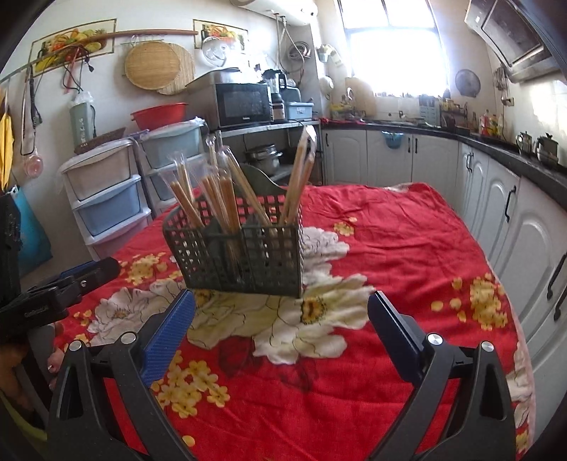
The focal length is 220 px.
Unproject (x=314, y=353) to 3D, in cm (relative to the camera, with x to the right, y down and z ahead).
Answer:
(3.3, 12.2, 19.7)

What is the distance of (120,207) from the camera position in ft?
2.413

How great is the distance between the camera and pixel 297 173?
0.190 metres

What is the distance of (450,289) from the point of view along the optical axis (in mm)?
216

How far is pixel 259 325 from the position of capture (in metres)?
0.234

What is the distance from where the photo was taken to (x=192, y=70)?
1.054 metres

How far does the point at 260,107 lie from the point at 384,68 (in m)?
1.690

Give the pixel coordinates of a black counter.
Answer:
(515, 161)

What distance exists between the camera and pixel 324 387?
6.36 inches

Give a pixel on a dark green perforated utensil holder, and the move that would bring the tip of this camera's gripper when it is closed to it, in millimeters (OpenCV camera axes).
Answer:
[245,255], offset (-44, -10, 124)

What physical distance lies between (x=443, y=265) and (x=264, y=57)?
2.143 m

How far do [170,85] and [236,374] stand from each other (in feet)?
4.812

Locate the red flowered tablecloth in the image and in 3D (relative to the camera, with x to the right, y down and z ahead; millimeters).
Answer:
(408, 241), at (216, 14, 328)

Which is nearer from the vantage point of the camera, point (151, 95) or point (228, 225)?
point (228, 225)

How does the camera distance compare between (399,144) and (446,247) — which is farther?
(399,144)

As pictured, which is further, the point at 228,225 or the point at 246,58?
the point at 246,58

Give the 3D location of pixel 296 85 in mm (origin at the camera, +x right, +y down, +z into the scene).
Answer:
(161, -1556, 1908)

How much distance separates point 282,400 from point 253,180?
0.843 ft

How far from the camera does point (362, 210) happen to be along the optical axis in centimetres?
45.1

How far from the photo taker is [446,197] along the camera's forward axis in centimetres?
144.9
